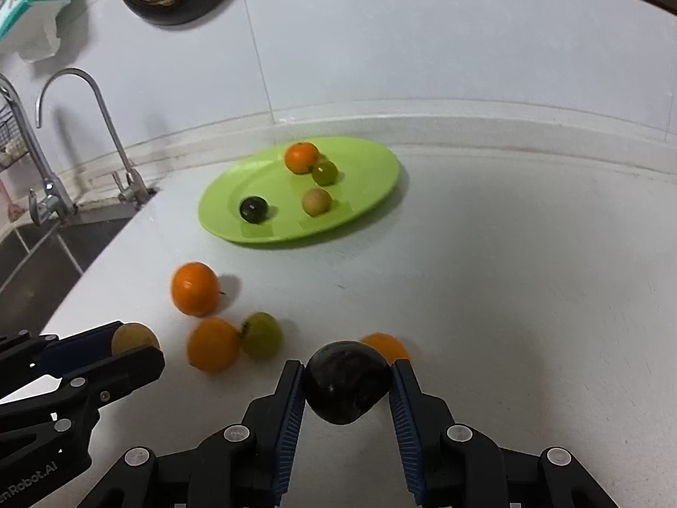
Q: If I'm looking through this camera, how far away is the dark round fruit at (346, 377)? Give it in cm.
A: About 10 cm.
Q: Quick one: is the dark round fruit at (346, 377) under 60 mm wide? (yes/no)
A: Yes.
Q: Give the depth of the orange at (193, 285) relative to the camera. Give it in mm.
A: About 227 mm.
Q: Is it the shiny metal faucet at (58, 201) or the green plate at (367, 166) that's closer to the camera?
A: The green plate.
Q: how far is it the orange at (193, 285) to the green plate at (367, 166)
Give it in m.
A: About 0.23 m.
